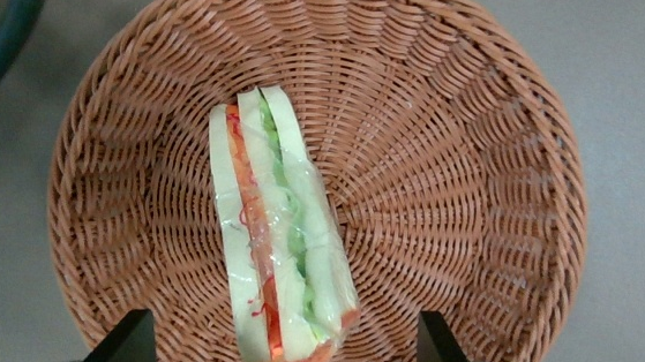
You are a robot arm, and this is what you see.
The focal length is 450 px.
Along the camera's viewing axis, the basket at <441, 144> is 269 millimetres out.
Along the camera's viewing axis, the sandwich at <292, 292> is 189 millimetres out.
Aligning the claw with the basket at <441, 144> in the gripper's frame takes 84 millimetres right and 52 millimetres up.
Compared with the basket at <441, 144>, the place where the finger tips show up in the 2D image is lower.
